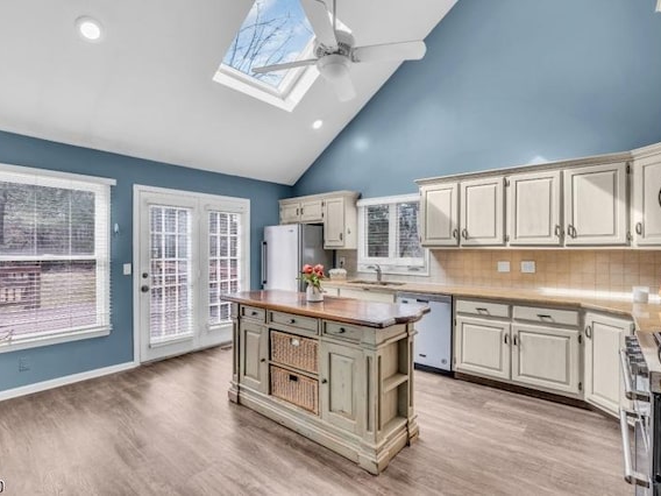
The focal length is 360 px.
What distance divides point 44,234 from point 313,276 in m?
2.84

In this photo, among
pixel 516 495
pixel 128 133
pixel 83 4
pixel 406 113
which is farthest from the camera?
pixel 406 113

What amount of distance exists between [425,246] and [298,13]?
2.93m

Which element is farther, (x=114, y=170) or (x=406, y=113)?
(x=406, y=113)

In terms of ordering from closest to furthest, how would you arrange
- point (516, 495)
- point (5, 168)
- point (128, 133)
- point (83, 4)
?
point (516, 495) < point (83, 4) < point (5, 168) < point (128, 133)

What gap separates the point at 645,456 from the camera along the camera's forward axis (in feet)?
4.94

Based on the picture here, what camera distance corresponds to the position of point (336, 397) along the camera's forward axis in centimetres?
255

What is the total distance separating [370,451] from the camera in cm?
233

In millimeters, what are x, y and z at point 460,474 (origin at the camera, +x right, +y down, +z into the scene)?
(813, 1424, 2317)

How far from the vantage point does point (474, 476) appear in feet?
7.53

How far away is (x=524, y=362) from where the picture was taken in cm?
349

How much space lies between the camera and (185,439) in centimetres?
265

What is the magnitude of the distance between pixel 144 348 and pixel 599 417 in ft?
15.3

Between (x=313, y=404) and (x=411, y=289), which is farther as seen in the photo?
(x=411, y=289)

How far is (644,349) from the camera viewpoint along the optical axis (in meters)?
1.63

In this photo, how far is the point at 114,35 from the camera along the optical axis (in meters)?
2.96

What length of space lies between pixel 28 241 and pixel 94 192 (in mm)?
815

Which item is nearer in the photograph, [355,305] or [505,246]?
[355,305]

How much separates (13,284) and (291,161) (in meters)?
3.76

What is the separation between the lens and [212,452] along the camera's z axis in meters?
2.49

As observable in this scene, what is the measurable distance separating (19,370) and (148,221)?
1.96 m

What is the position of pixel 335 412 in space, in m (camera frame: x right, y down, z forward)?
(0.03, 1.16, 2.56)

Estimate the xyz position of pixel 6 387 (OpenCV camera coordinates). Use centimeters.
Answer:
(-308, 132, 330)
